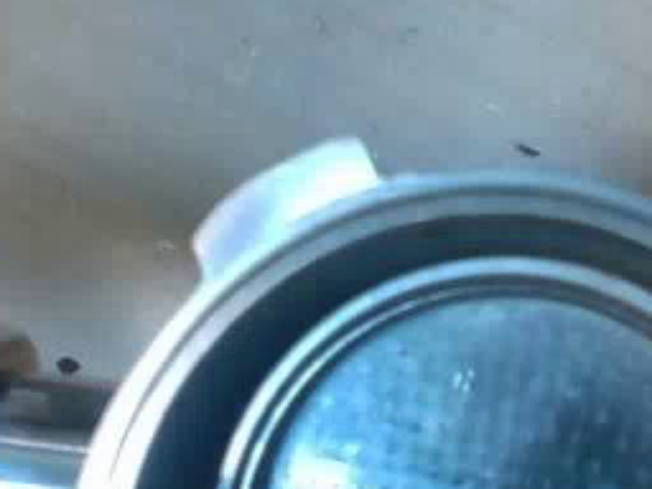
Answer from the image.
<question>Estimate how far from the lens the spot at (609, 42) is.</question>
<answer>274mm.</answer>
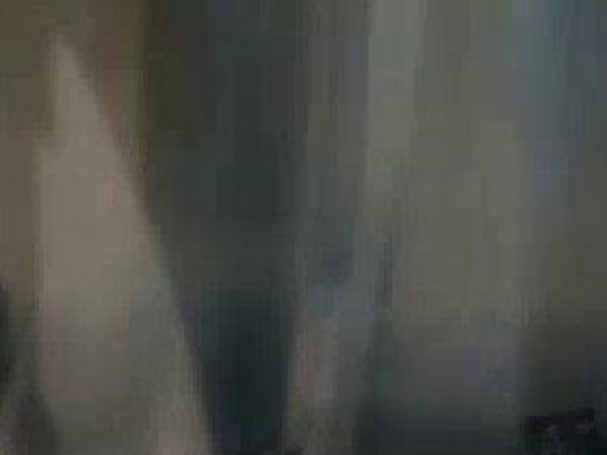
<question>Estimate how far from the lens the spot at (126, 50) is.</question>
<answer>201mm.</answer>
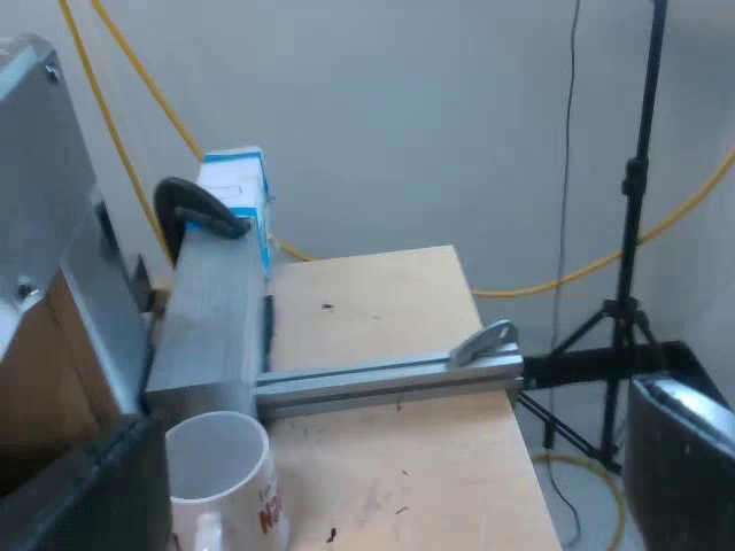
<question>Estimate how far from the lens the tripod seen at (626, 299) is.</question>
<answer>1256mm.</answer>
